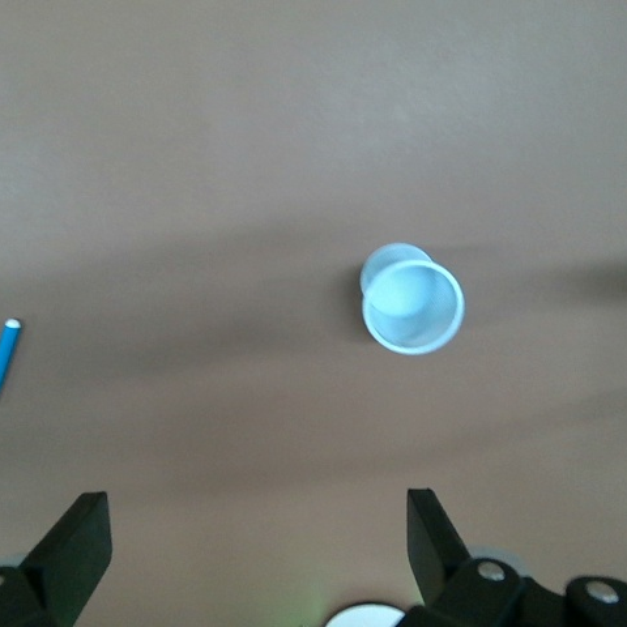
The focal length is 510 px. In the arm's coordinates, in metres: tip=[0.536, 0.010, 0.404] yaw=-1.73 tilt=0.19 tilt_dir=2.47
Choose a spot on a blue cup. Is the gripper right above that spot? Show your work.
Blue cup: at (413, 299)
Spot straight below the gripper: (314, 266)
Offset right in the picture ≈ 0.109 m
Offset up in the picture ≈ -0.035 m
Picture right, in the arm's axes = (cos(yaw), sin(yaw)) = (cos(-1.73), sin(-1.73)) = (-0.159, -0.987)
Picture up, in the arm's axes = (-sin(yaw), cos(yaw)) = (0.987, -0.159)
Move = offset right × picture right + offset up × picture up = 0.109 × (-0.159, -0.987) + (-0.035) × (0.987, -0.159) = (-0.052, -0.102) m
New position = tip + move = (0.536, 0.010) + (-0.052, -0.102) = (0.484, -0.092) m
Distance to move = √((-0.052)² + (-0.102)²) = 0.114 m
Lined up (within 0.02 m)? 0.114 ≥ 0.02, so no
